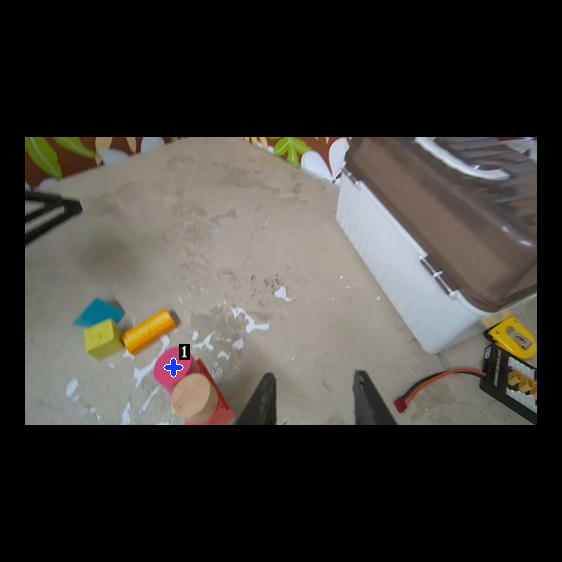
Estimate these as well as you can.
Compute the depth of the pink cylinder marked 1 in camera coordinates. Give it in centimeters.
20.4 centimeters.

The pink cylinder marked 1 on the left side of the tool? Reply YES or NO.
YES.

